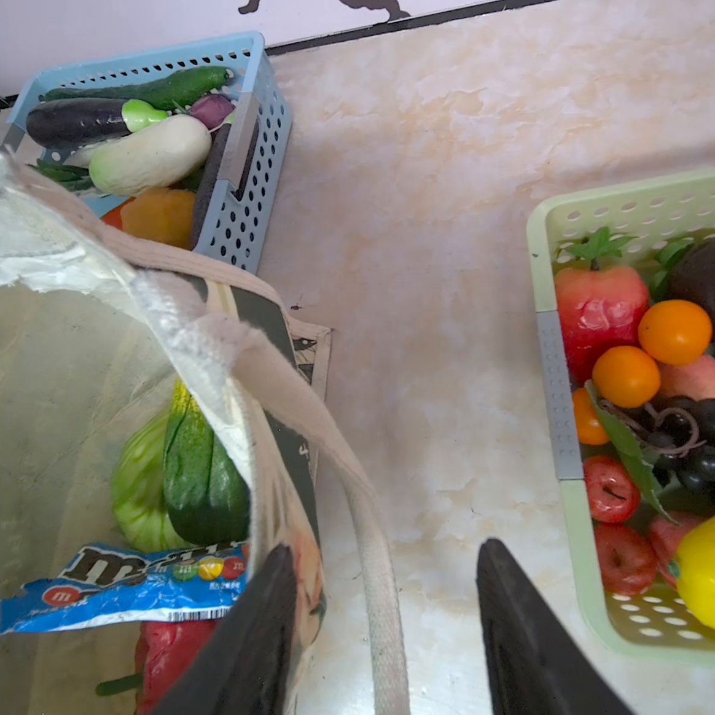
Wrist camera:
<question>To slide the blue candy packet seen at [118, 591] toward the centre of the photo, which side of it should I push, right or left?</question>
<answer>Left</answer>
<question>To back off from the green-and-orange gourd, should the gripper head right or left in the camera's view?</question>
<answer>Right</answer>
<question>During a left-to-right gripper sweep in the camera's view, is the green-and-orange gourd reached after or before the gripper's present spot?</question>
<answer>Before</answer>
